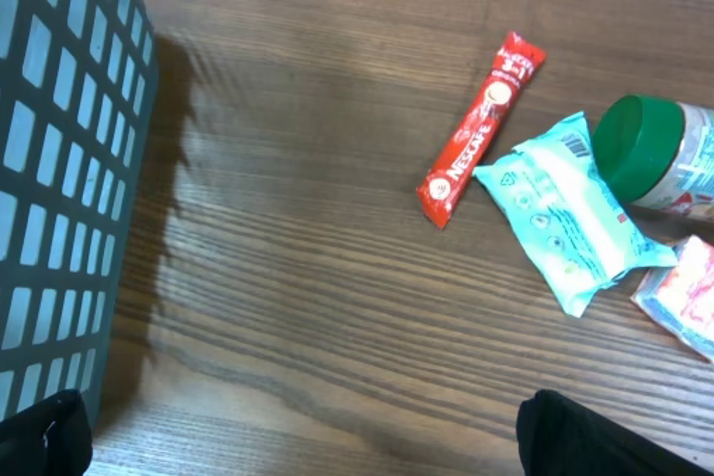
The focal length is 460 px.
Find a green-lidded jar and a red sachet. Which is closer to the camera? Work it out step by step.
Green-lidded jar: at (676, 149), depth ≈ 26.6 cm
Red sachet: at (520, 58), depth ≈ 33.3 cm
Depths: 26.6 < 33.3
Closer to the camera: green-lidded jar
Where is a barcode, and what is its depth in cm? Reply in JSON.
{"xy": [572, 141], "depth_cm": 30.1}
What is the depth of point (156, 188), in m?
0.348
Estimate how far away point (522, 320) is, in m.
0.322
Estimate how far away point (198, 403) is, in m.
0.327
